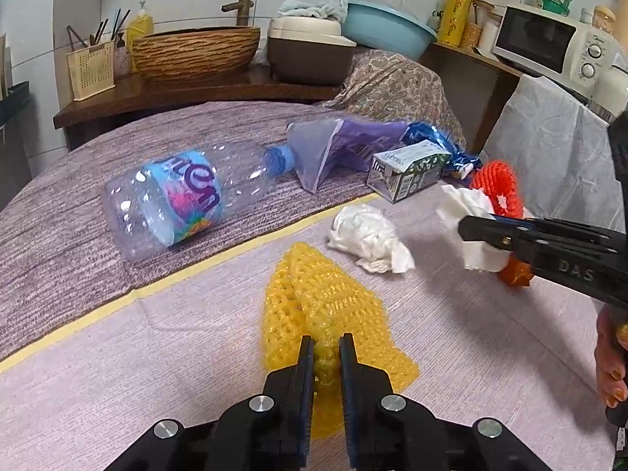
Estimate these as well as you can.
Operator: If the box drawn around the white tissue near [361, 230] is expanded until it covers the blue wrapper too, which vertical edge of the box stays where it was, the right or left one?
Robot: left
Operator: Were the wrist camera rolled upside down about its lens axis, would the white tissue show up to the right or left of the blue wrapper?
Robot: right
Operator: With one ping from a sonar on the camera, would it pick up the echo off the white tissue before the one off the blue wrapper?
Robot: yes
